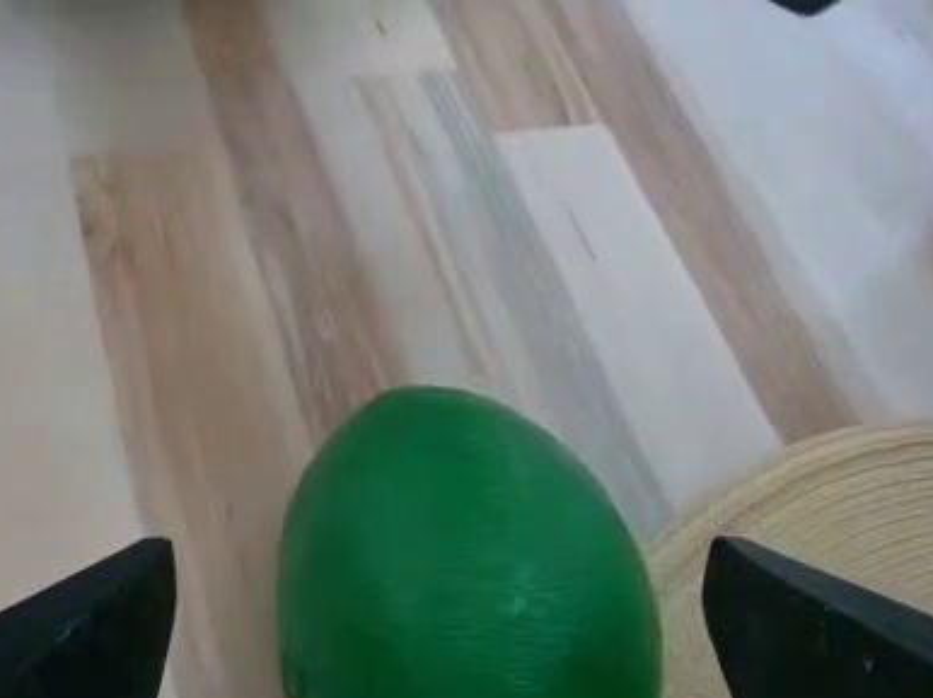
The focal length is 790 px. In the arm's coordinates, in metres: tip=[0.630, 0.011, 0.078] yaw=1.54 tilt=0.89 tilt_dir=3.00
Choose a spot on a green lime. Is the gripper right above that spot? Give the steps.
Green lime: at (470, 629)
Where the gripper would land: (416, 610)
Offset right in the picture ≈ 0.008 m
Offset up in the picture ≈ -0.003 m
Picture right, in the arm's axes = (cos(yaw), sin(yaw)) = (cos(1.54), sin(1.54)) = (0.031, 1.000)
Picture up, in the arm's axes = (-sin(yaw), cos(yaw)) = (-1.000, 0.031)
Move = offset right × picture right + offset up × picture up = 0.008 × (0.031, 1.000) + (-0.003) × (-1.000, 0.031) = (0.003, 0.008) m
Goal = tip + move = (0.630, 0.011) + (0.003, 0.008) = (0.633, 0.019) m
Distance to move = √(0.003² + 0.008²) = 0.009 m
Lined up (within 0.02 m)? 0.009 < 0.02, so yes
